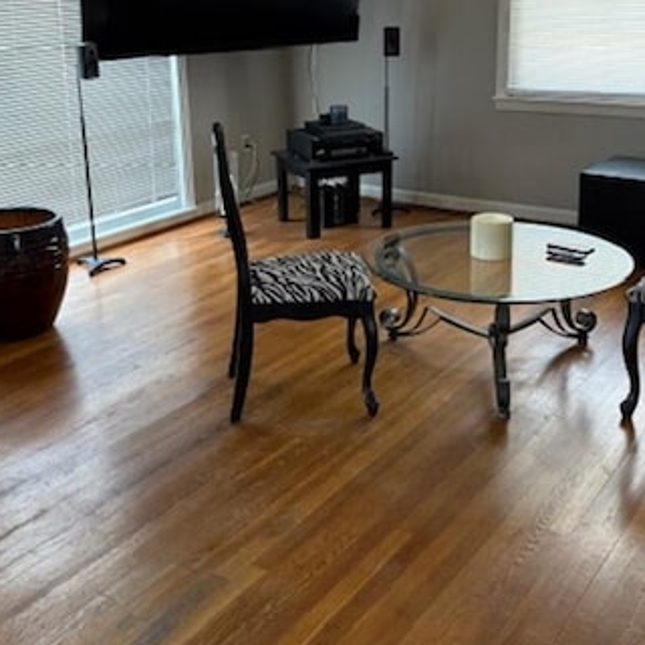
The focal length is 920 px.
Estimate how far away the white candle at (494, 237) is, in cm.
330.3
